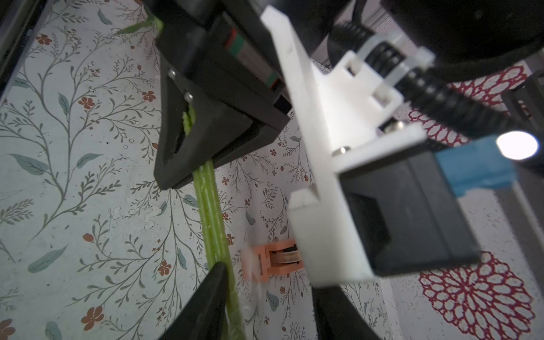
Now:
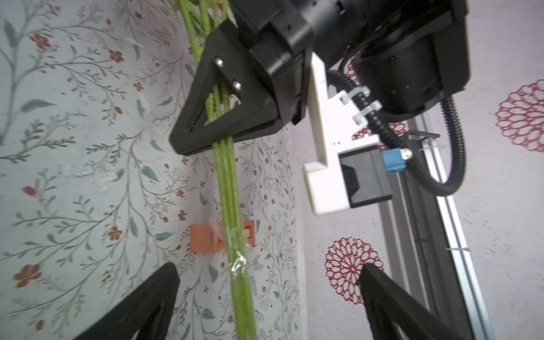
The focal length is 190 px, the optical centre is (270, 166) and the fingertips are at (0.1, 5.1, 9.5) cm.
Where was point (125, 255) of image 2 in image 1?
[176, 290]
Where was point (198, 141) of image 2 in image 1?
[174, 173]
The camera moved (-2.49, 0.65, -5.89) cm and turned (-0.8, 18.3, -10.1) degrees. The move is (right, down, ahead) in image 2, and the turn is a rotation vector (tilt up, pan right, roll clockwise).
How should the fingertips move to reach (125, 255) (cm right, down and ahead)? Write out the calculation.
Same point in image 1: (176, 290)
Lens distortion: small
With the camera's turn undone = (176, 290) rotated by (0.8, -18.3, 10.1) degrees = (55, 291)
Shift in x = 55 − 125 = -70 px
Pixels from centre = 55 − 270 = -215 px
Depth = (focal length × move right − pixels from centre × move ahead) / shift = (190 × (-2.49) − (-215) × (-5.89)) / (-70) = (-473.1 − 1266.35) / (-70) = -1739.45 / (-70) = 24.8 cm
Right of the camera ≈ -19.0 cm
Down from the camera ≈ 10.9 cm
From the fingertips = (right, down, depth) − fingertips = (-19.0, 10.9, 24.8) − (0.1, 5.1, 9.5) = (-19.1, 5.8, 15.3) cm
Is that point where the fingertips would close? no
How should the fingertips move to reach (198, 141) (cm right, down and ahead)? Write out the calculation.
Same point in image 1: (174, 173)
Lens distortion: small
With the camera's turn undone = (174, 173) rotated by (0.8, -18.3, 10.1) degrees = (80, 144)
Shift in x = 80 − 198 = -118 px
Pixels from centre = 80 − 270 = -190 px
Depth = (focal length × move right − pixels from centre × move ahead) / shift = (190 × (-2.49) − (-190) × (-5.89)) / (-118) = (-473.1 − 1119.1) / (-118) = -1592.2 / (-118) = 13.5 cm
Right of the camera = (x − centre x) × depth / focal length = (198 − 270) × 13.5 / 190 = -5.1 cm
Down from the camera = (y − centre y) × depth / focal length = (141 − 166) × 13.5 / 190 = -1.8 cm
From the fingertips = (right, down, depth) − fingertips = (-5.1, -1.8, 13.5) − (0.1, 5.1, 9.5) = (-5.2, -6.9, 4.0) cm
Is that point where the fingertips would close? no
